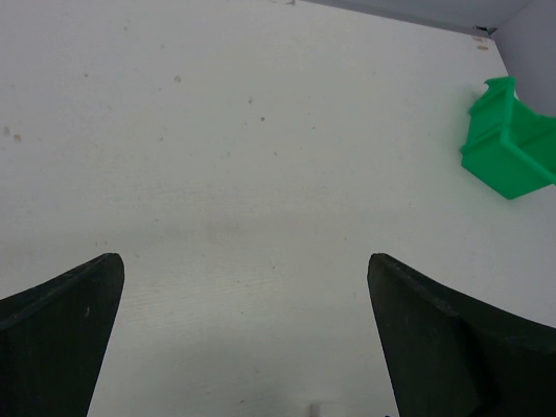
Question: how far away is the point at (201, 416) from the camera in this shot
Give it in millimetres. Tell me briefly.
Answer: Somewhere near 352 mm.

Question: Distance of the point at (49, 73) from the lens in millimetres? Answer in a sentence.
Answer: I'd say 405 mm.

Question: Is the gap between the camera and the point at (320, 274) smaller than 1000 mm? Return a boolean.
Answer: True

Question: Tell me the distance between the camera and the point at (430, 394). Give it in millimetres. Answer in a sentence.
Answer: The depth is 95 mm.

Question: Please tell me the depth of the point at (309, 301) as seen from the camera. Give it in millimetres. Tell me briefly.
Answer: Around 442 mm.

